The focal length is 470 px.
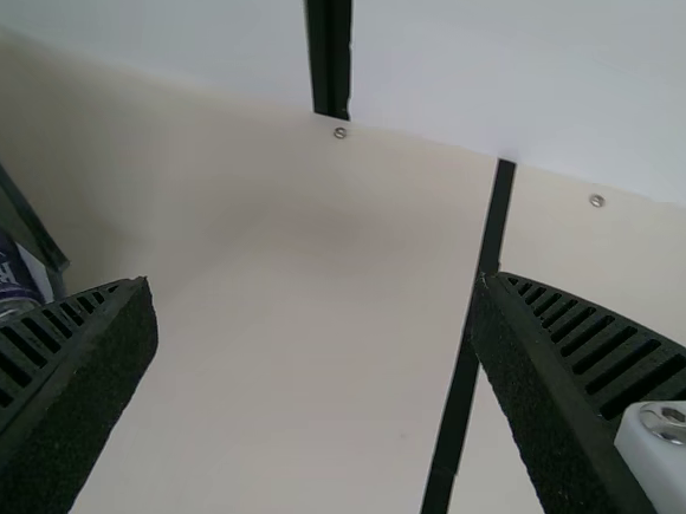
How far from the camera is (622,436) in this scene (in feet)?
0.203

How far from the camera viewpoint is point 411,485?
1.080ft

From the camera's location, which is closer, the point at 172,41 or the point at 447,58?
the point at 447,58

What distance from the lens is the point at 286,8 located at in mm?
392

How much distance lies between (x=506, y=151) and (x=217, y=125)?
0.959 ft

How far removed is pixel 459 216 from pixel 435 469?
0.715 feet

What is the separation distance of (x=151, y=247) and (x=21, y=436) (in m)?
0.373

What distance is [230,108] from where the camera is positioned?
0.489 metres

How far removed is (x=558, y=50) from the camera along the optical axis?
0.345m

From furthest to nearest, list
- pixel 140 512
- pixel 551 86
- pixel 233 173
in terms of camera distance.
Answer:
pixel 233 173
pixel 551 86
pixel 140 512

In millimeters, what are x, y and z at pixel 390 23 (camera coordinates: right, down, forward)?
(39, -188, 372)

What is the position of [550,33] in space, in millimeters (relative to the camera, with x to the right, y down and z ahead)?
(152, -164, 336)

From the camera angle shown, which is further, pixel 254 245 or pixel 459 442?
pixel 254 245

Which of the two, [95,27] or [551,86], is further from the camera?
[95,27]

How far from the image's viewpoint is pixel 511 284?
0.107 meters

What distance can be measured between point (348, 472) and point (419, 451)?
0.054 m

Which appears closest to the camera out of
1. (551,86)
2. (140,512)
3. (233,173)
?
(140,512)

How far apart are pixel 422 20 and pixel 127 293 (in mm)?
340

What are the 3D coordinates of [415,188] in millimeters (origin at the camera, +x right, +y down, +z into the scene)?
(69, -65, 443)

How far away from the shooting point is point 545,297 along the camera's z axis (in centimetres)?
9.9

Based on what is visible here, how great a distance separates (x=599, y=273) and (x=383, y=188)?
20.7 cm

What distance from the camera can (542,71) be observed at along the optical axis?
0.364 m

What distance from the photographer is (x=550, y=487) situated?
73 millimetres
